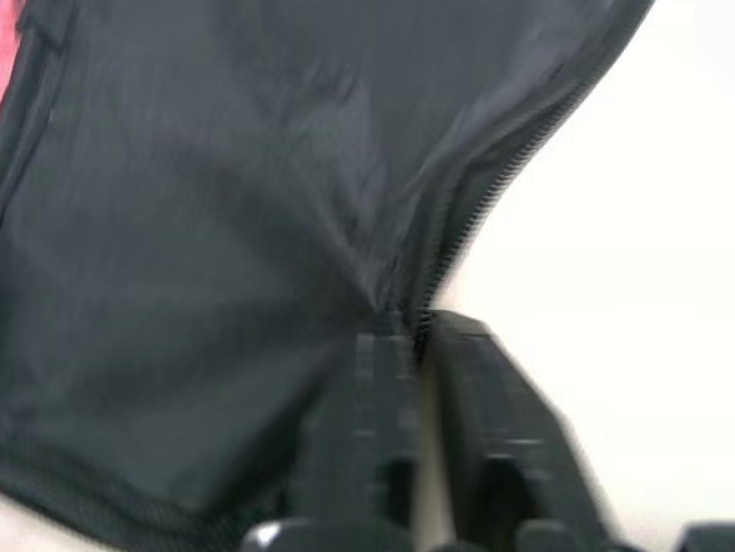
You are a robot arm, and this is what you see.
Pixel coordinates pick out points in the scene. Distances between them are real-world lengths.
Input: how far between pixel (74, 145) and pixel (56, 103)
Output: They're about 2.1 centimetres apart.
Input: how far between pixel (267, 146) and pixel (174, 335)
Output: They're about 5.7 centimetres apart.
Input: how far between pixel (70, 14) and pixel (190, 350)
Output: They're about 14.1 centimetres apart.
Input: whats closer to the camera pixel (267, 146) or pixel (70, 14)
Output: Looks like pixel (267, 146).
